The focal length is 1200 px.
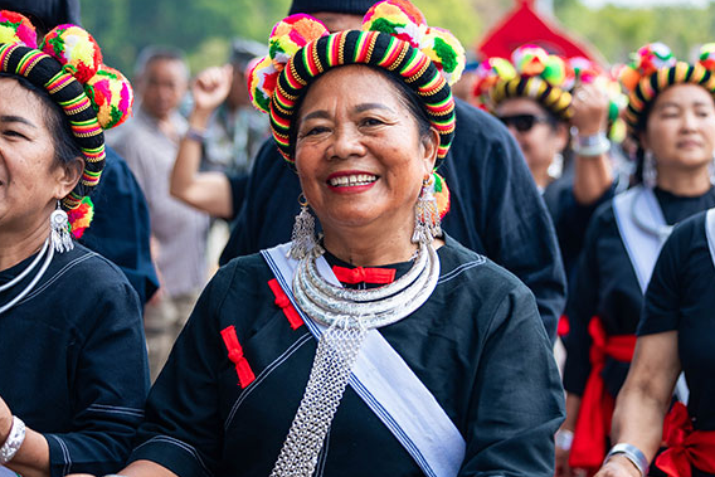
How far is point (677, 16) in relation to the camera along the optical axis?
73674 millimetres

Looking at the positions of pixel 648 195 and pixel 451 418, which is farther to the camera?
pixel 648 195

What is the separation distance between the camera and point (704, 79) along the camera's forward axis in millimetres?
5371

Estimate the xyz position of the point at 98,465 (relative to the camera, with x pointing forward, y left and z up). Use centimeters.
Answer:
(275, 59, -51)

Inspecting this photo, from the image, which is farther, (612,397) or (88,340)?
(612,397)

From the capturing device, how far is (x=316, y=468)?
2583mm

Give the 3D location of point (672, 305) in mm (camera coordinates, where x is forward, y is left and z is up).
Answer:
(3519, -917, -194)

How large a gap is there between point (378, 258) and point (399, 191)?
17 cm

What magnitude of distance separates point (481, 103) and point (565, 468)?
2.34 m

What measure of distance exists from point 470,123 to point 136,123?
515 centimetres

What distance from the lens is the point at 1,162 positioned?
2.96 metres

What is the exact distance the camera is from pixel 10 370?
2.87 metres

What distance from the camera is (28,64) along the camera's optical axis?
9.84 feet

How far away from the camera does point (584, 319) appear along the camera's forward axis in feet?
17.4

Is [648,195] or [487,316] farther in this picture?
[648,195]

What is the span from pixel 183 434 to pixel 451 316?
0.65 metres

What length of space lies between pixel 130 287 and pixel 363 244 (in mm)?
671

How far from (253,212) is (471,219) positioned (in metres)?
0.75

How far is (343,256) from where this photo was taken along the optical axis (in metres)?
2.78

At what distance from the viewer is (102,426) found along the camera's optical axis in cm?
282

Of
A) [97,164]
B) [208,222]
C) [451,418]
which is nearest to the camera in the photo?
[451,418]

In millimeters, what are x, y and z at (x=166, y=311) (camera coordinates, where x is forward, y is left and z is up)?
(8157, 1290, -493)

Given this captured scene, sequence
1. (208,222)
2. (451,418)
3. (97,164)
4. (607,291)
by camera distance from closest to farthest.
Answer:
(451,418), (97,164), (607,291), (208,222)
